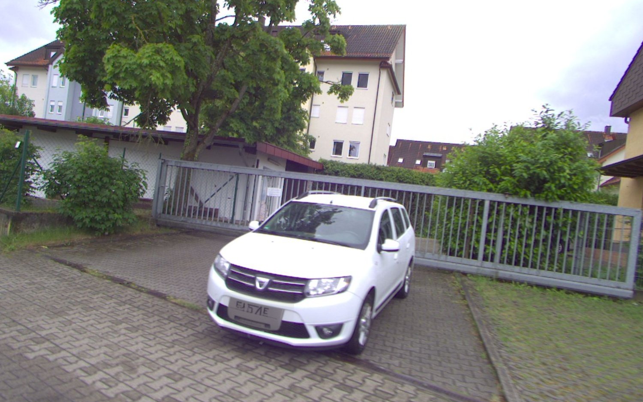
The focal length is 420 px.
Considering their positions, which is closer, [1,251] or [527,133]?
[1,251]

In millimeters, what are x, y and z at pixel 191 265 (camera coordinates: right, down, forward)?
(-2408, 1159, 7700)

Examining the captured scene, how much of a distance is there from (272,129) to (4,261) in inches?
297

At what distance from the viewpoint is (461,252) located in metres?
9.49

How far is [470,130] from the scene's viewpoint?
9476 mm

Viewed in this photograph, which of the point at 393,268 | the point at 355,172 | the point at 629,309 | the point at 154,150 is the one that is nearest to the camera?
the point at 393,268

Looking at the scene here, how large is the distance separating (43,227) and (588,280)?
35.5 feet

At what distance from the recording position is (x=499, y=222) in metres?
8.90

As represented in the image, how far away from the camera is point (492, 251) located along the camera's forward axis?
8.77 m

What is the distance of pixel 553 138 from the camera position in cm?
887

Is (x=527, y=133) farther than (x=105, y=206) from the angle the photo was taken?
Yes

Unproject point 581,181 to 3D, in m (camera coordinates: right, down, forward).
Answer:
(4.96, -0.36, 8.42)

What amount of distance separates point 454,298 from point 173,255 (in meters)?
5.33

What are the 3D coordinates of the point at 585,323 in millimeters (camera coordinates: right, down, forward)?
(3776, 1693, 6272)

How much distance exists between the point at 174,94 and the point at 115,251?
3.53 meters

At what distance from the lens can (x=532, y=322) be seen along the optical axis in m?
6.02

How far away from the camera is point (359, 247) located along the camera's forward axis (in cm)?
463

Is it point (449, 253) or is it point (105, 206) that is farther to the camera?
point (449, 253)

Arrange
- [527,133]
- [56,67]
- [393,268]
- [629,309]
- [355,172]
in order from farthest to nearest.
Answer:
[355,172] → [56,67] → [527,133] → [629,309] → [393,268]

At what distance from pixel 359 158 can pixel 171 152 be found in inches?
822

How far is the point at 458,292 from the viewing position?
7.59 metres

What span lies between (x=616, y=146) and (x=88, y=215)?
187ft

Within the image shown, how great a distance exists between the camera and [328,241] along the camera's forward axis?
4642mm
